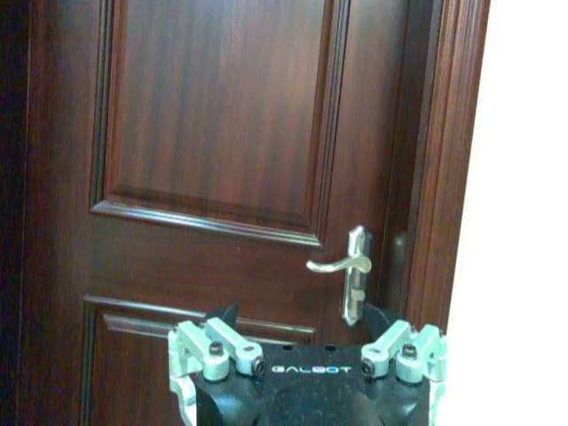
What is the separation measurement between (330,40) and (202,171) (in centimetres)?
30.4

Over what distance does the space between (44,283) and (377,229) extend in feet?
2.099

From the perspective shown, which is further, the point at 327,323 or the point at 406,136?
the point at 327,323

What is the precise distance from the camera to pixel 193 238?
0.552 m

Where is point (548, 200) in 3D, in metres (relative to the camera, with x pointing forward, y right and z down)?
(0.480, 0.430, -0.020)

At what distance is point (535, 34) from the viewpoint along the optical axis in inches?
18.25

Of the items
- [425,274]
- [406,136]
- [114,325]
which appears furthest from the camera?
[114,325]

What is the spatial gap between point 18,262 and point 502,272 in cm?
85.8

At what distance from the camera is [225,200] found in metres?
0.553

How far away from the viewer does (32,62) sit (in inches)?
20.37

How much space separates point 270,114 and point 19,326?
561 mm

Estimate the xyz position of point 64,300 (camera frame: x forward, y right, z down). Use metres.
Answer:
(0.548, -0.430, 0.121)

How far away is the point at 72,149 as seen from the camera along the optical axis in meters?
0.532

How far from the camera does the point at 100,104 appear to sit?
20.90 inches

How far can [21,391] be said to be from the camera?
0.556 meters

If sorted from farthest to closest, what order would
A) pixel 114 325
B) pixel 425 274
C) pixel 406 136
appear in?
pixel 114 325
pixel 406 136
pixel 425 274

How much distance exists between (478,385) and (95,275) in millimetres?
710

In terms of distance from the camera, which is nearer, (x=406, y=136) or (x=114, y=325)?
(x=406, y=136)

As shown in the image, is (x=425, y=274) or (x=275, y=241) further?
(x=275, y=241)

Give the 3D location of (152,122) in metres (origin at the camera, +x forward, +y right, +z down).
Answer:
(0.539, -0.256, -0.131)

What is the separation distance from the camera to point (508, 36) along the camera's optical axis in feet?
1.515

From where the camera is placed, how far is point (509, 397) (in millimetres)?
499

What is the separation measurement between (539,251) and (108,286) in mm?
770
